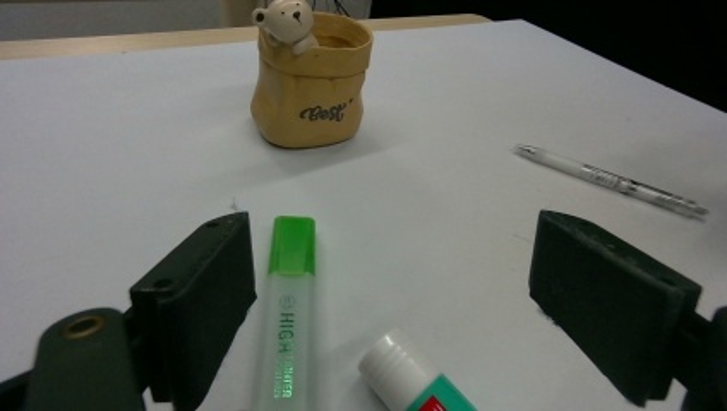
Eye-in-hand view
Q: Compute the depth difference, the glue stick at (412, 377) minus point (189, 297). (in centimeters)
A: 8.1 centimeters
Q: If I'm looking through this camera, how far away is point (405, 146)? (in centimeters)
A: 30.5 centimeters
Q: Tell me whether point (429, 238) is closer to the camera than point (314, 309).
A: no
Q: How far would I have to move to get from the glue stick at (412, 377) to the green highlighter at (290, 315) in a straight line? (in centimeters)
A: 6.0 centimeters
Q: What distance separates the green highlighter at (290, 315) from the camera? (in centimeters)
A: 16.9 centimeters
